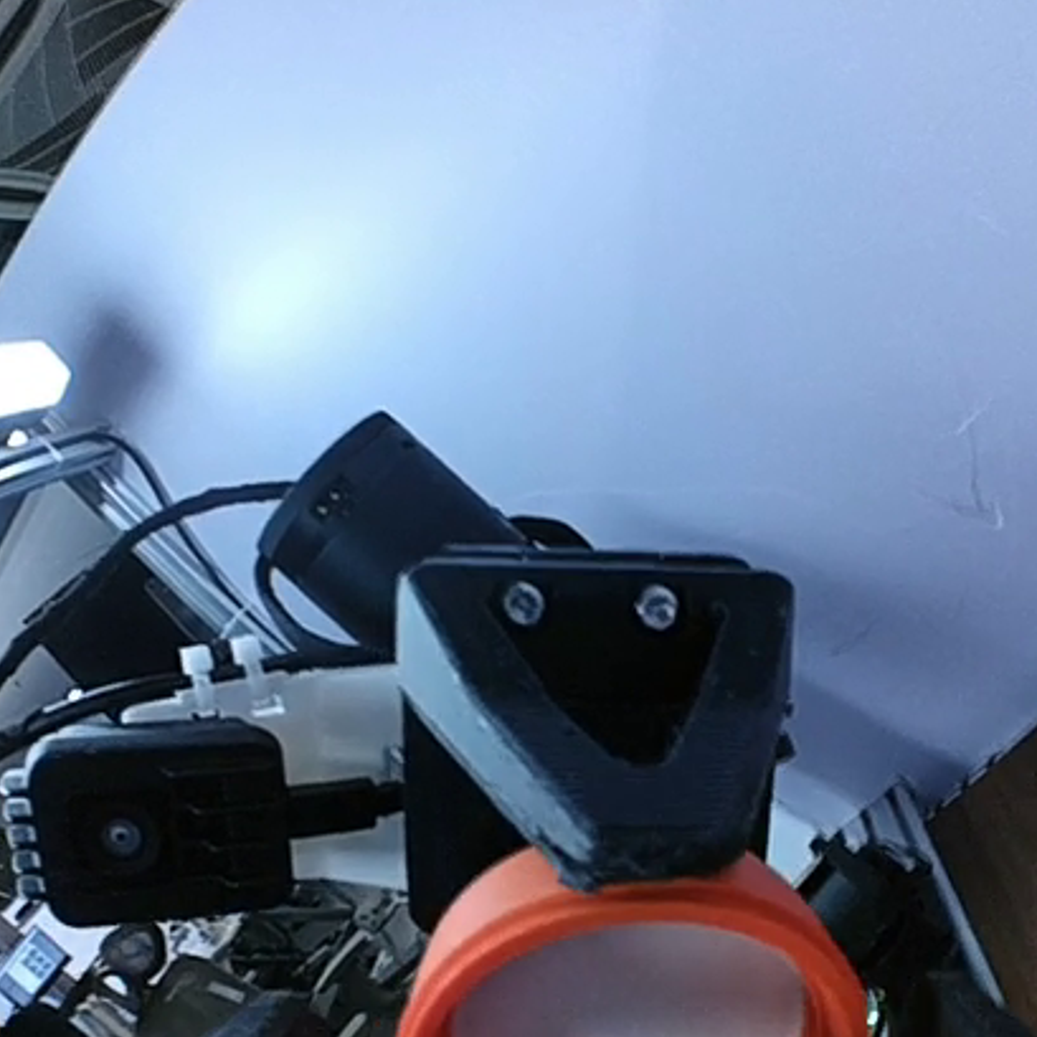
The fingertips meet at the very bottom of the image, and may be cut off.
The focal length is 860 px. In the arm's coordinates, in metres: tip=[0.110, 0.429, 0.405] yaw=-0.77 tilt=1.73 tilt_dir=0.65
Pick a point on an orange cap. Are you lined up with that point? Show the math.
Orange cap: at (518, 911)
Going straight down, the gripper lands at: (609, 1035)
Error right in the image ~ 0.012 m (as if seen from straight overhead; perspective puts the point's pixel left of the landing spot)
Error up in the image ~ -0.009 m (as if seen from straight overhead; perspective puts the point's pixel above the landing spot)
Image right, in the arm's axes = (cos(yaw), sin(yaw)) = (cos(-0.77), sin(-0.77)) = (0.718, -0.696)
Image up, in the arm's axes = (-sin(yaw), cos(yaw)) = (0.696, 0.718)
Move = error right * image right + error up * image up = 0.012 * (0.718, -0.696) + (-0.009) * (0.696, 0.718) = (0.002, -0.015) m
New position = tip + move = (0.110, 0.429) + (0.002, -0.015) = (0.112, 0.414) m
Distance to move = sqrt(0.002**2 + (-0.015)**2) = 0.015 m
Lined up (within 0.02 m)? 0.015 < 0.02, so yes
